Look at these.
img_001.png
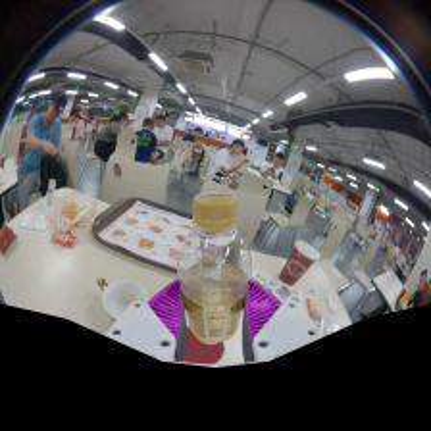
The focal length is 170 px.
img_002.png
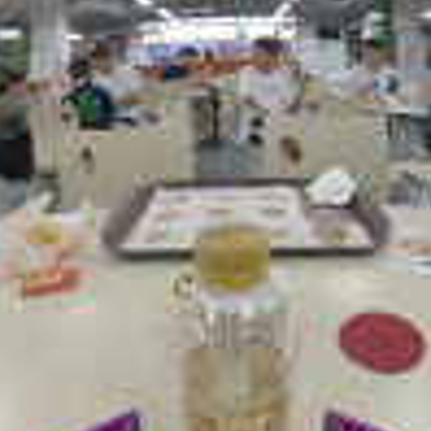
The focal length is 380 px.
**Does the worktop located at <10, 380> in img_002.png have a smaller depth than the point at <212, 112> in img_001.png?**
yes

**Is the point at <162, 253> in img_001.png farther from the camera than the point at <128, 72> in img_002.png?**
no

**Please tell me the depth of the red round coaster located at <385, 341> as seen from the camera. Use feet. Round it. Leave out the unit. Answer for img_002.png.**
1

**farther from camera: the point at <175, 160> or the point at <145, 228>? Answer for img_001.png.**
point at <175, 160>

